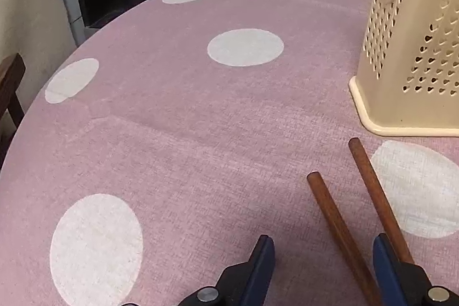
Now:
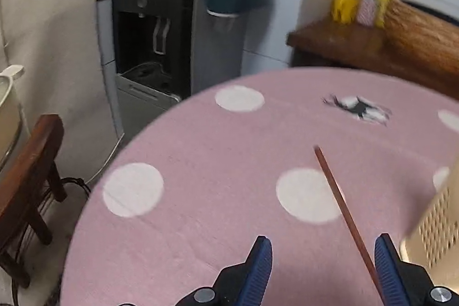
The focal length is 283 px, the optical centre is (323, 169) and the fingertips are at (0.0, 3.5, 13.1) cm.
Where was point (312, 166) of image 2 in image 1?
[252, 26]
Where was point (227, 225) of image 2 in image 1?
[152, 80]
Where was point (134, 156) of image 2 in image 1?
[77, 56]
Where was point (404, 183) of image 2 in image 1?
[358, 34]
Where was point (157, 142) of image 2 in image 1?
[100, 40]
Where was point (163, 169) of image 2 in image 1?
[101, 56]
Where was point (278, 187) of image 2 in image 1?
[210, 44]
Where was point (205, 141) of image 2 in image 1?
[146, 27]
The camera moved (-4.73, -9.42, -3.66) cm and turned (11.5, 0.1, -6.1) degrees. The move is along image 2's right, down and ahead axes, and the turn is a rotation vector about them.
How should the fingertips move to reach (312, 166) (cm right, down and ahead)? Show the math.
Same point in image 1: (252, 26)
Lens distortion: too large to triangulate
Depth by eye ≈ 31.2 cm
Right of the camera = (x − centre x) × depth / focal length = (312 − 323) × 31.2 / 283 = -1.2 cm
Down from the camera = (y − centre y) × depth / focal length = (166 − 169) × 31.2 / 283 = -0.3 cm
Offset = (right, down, depth) − fingertips = (-1.2, -0.3, 31.2) − (0.0, 3.5, 13.1) = (-1.2, -3.8, 18.1) cm
Between the fingers? no
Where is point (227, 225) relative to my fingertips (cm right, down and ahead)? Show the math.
Same point in image 1: (152, 80)
Lens distortion: too large to triangulate
Depth by eye ≈ 23.3 cm
Right of the camera ≈ -8.4 cm
Down from the camera ≈ 4.9 cm
Offset = (right, down, depth) − fingertips = (-8.4, 4.9, 23.3) − (0.0, 3.5, 13.1) = (-8.4, 1.4, 10.2) cm
Between the fingers? no
